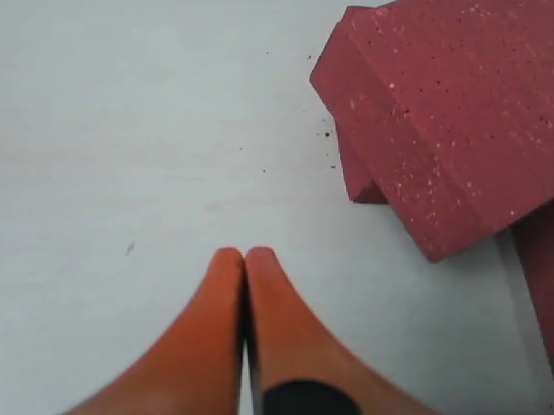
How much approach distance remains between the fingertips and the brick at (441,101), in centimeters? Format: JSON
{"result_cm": 11.1}

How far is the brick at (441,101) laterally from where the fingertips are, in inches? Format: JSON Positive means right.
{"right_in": 3.5}

